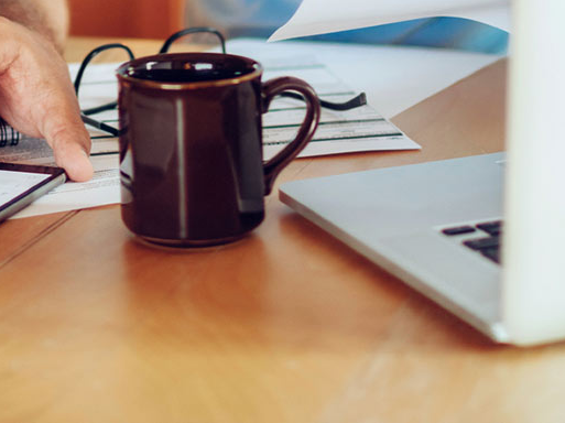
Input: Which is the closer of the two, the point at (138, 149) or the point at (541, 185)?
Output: The point at (541, 185).
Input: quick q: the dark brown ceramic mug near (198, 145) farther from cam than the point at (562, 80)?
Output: Yes.
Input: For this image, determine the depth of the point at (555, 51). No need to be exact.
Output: 482 mm.
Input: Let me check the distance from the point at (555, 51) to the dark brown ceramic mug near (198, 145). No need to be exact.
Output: 191 mm.
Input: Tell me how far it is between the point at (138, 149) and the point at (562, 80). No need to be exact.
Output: 217 mm.
